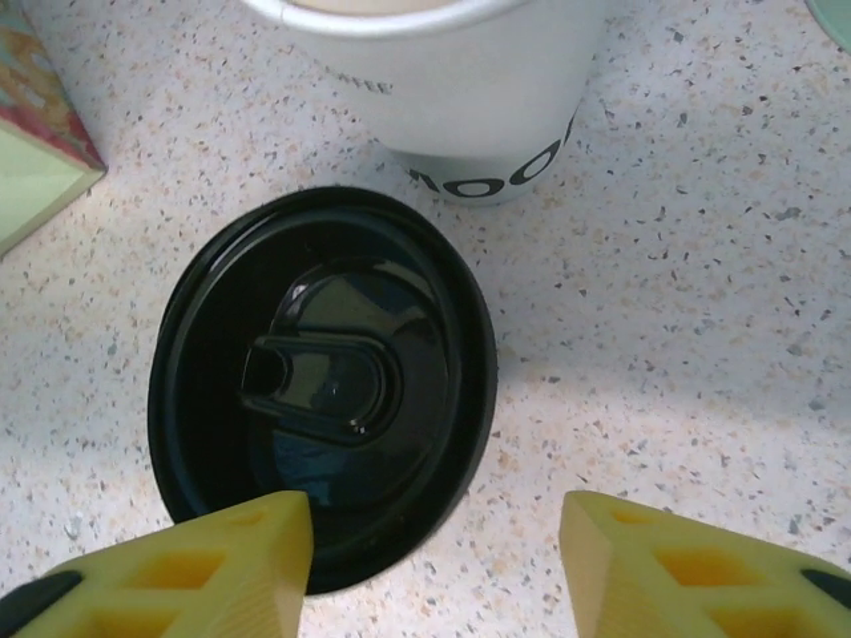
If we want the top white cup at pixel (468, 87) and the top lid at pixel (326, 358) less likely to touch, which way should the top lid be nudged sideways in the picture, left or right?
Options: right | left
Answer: left
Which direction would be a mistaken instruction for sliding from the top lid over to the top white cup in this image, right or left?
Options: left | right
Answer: left
